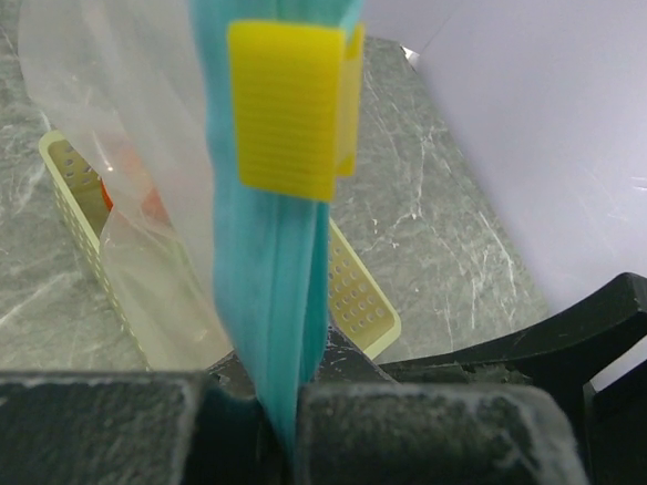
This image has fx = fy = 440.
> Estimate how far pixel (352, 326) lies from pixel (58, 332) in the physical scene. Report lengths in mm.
Approximately 271 mm
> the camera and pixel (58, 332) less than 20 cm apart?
No
